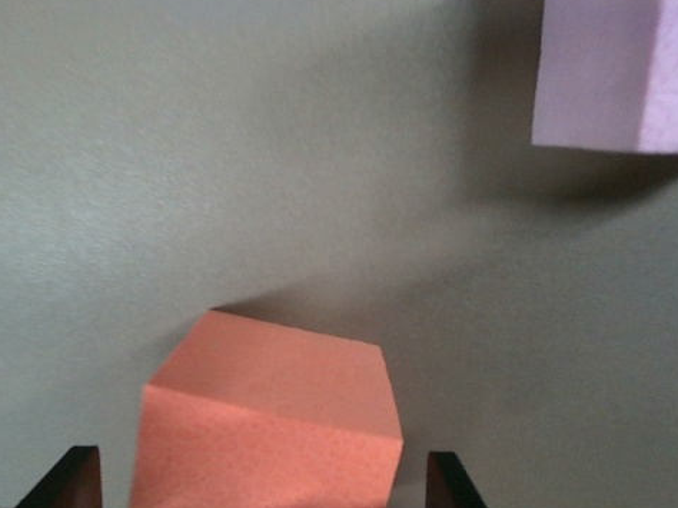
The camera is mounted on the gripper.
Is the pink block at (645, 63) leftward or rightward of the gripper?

Right

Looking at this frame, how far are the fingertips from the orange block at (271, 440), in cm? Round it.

5 cm

